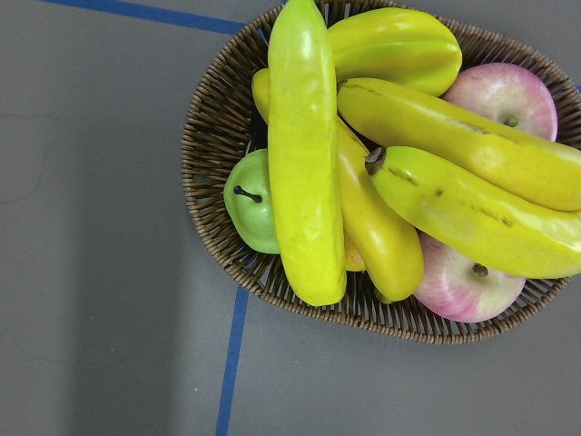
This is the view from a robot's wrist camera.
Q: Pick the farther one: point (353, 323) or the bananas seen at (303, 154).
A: Point (353, 323).
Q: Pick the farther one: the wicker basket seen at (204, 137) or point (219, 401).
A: Point (219, 401).
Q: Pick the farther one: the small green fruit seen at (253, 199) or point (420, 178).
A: The small green fruit seen at (253, 199).
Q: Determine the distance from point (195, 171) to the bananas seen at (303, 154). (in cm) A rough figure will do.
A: 11 cm.
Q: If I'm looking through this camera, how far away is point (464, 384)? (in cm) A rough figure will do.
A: 37 cm.
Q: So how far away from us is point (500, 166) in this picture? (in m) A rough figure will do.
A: 0.23 m.
